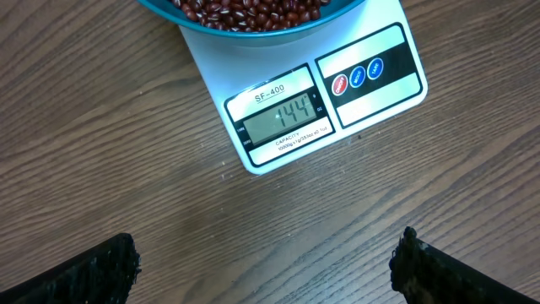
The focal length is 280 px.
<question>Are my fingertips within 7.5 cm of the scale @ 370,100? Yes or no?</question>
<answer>No.</answer>
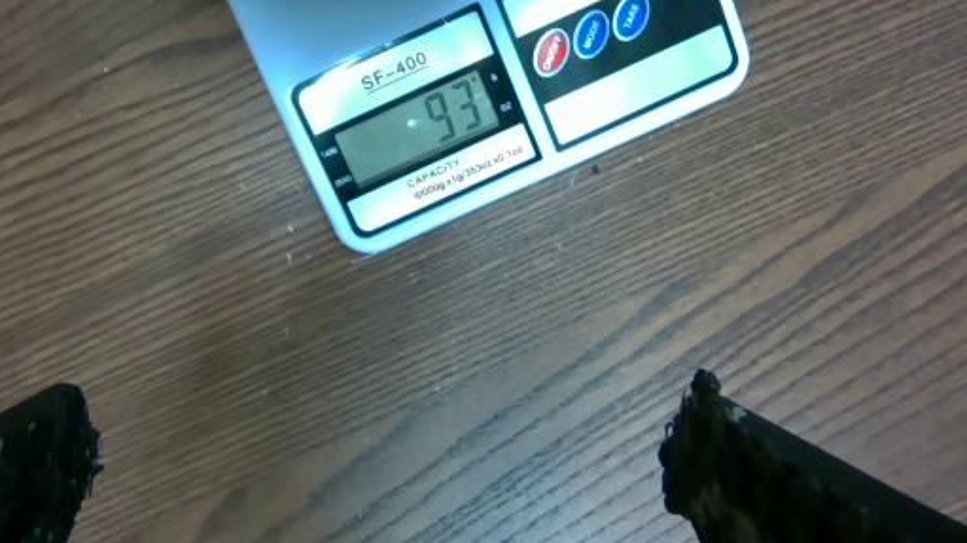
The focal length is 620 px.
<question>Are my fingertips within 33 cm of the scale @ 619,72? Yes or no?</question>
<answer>Yes.</answer>
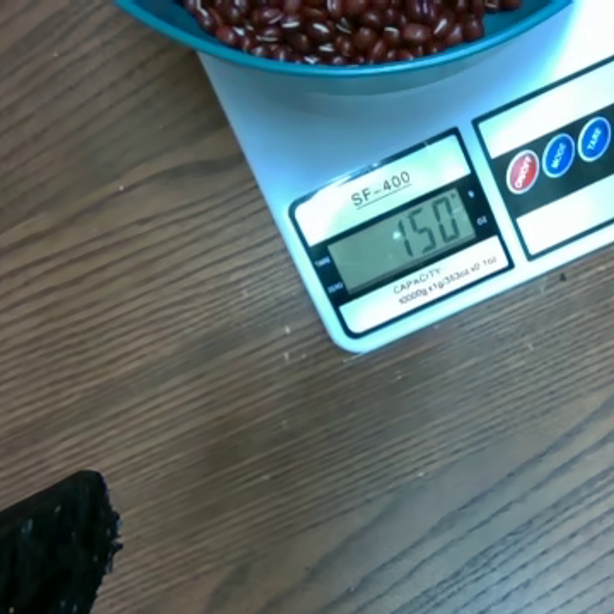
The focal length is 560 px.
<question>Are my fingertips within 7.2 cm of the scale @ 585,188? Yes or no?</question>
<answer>No.</answer>
